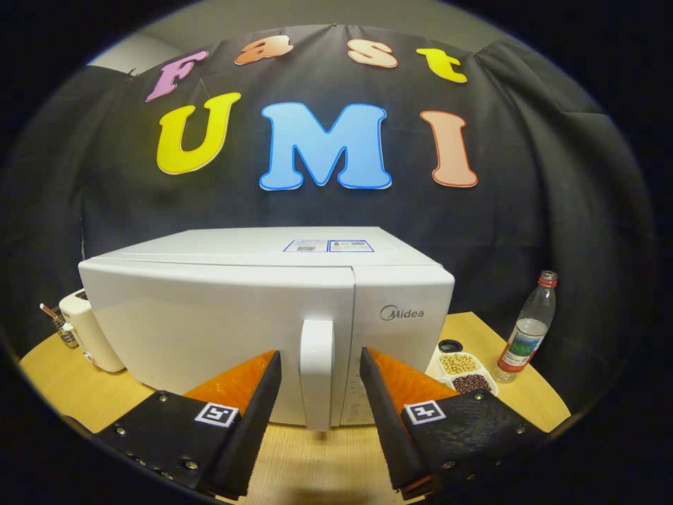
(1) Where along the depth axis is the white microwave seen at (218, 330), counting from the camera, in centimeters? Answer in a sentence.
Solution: The z-distance from the camera to the white microwave seen at (218, 330) is 14.4 centimeters.
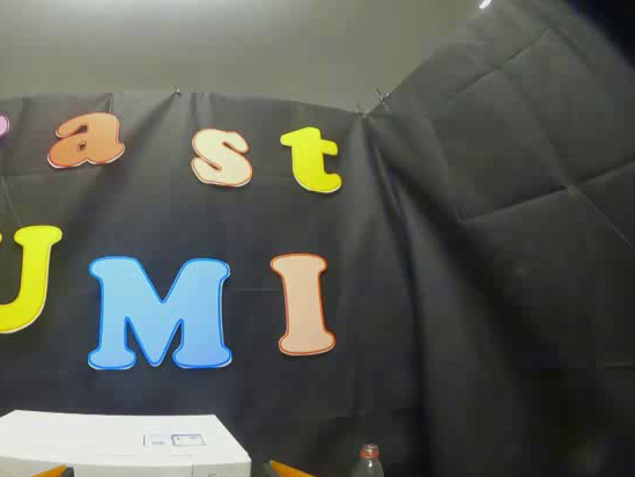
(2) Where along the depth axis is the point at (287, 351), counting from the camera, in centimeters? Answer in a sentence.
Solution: The z-distance from the camera to the point at (287, 351) is 87.7 centimeters.
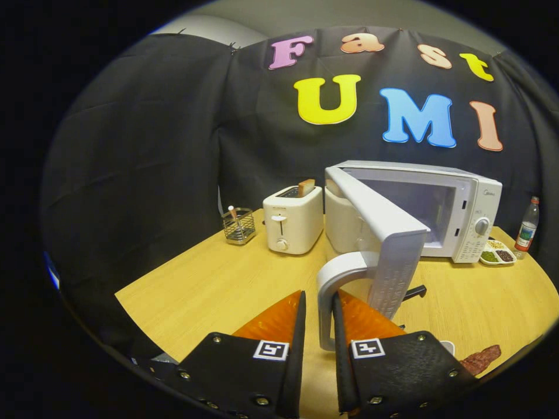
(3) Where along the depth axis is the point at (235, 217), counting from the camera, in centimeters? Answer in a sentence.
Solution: The z-distance from the camera to the point at (235, 217) is 54.1 centimeters.
